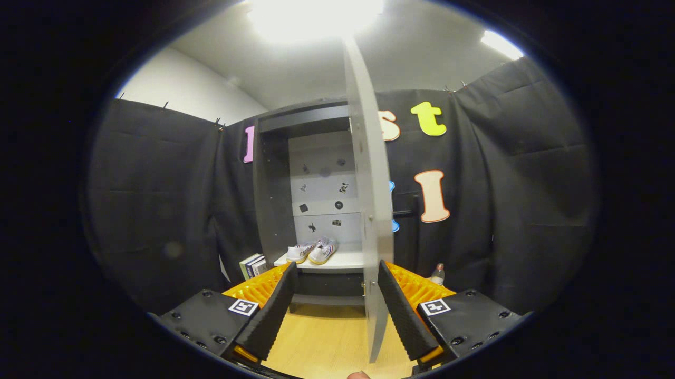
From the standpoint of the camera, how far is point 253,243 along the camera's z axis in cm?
101.5

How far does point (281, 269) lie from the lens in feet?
0.429

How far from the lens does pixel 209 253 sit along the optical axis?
843 millimetres

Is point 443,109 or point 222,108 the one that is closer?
point 443,109

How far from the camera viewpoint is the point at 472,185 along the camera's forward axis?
73.1cm

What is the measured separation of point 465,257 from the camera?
2.397 feet

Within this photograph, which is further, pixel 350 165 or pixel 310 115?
pixel 350 165

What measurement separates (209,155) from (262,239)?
1.146m

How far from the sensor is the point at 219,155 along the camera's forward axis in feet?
3.603

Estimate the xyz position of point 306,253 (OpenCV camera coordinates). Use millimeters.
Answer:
(-125, 234, 577)

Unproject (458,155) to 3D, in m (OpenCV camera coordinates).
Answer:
(0.655, -0.267, 0.785)

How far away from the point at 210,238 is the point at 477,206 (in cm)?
165.5

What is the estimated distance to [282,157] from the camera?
753 millimetres

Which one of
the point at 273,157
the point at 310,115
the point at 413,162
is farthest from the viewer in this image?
the point at 413,162

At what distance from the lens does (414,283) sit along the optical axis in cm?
10.0

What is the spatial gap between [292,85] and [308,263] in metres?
3.060

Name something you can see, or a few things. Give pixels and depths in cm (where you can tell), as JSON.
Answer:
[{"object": "shelf", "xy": [342, 261], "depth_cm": 54.7}, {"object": "shoe cabinet", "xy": [274, 189], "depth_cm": 65.8}, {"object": "shoes", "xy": [315, 254]}, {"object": "open cabinet door", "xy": [369, 210]}]

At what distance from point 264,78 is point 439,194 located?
3.053m
